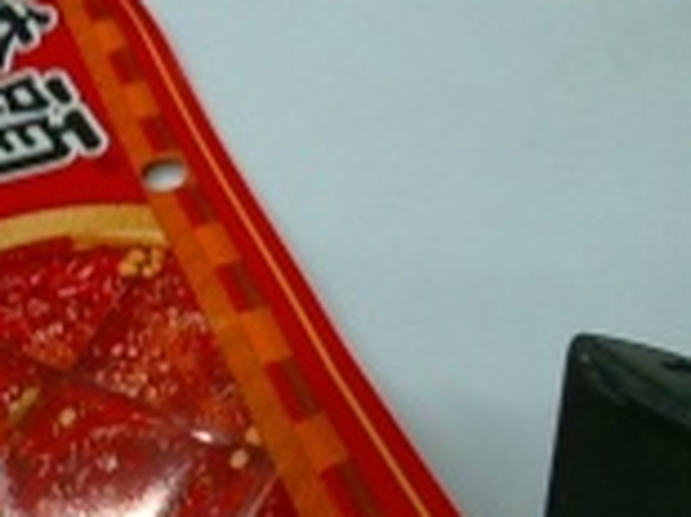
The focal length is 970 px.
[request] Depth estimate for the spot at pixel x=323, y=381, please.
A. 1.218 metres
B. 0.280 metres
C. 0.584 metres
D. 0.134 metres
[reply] D
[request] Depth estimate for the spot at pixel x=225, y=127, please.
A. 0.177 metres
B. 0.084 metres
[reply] A
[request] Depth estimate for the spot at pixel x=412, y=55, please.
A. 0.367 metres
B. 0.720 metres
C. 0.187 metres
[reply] C
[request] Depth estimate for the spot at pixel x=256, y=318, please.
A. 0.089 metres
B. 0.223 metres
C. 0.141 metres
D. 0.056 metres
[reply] C
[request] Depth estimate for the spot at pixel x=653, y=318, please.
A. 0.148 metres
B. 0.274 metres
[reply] A
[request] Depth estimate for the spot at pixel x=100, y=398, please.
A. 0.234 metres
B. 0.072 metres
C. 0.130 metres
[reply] C
